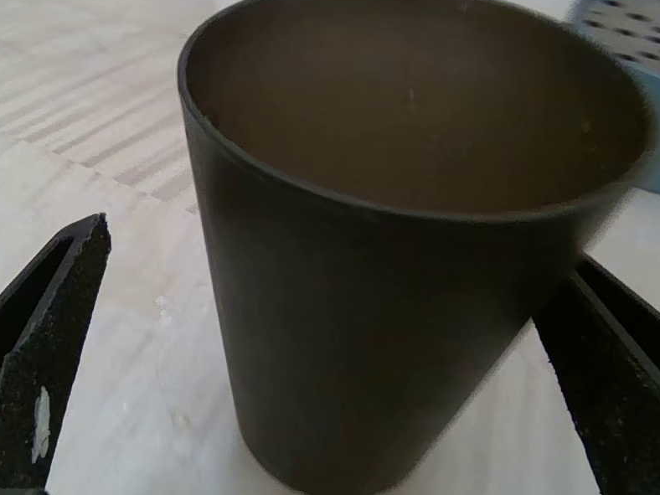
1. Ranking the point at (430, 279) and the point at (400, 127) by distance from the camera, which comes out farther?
point at (400, 127)
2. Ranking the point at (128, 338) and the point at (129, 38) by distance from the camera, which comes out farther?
point at (129, 38)
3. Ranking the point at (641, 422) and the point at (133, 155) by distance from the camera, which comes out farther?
point at (133, 155)
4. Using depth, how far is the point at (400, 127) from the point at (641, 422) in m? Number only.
0.087
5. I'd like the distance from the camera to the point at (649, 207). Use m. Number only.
0.304
